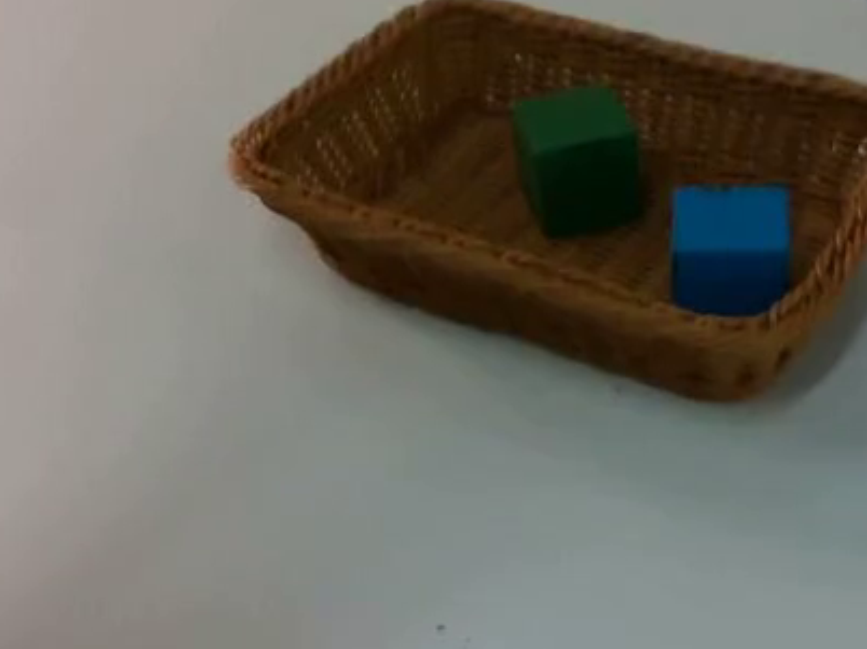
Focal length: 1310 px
1. If a sheet were pulled sideways across the picture so it covered the green cube seen at (574,134) before the blue cube seen at (734,242), which side would it come from, right or left?
left
2. If tape were laid horizontally from the left edge of the picture, which would it reach only using more tape, the blue cube seen at (734,242) or the green cube seen at (574,134)?
the blue cube
3. Could the robot's hand more easily wrap fully around the basket seen at (389,156) than around the green cube seen at (574,134)?
no
4. In top-left-origin pixel coordinates, is the y of the blue cube seen at (734,242) minus the y of the green cube seen at (574,134) negative or positive?
positive
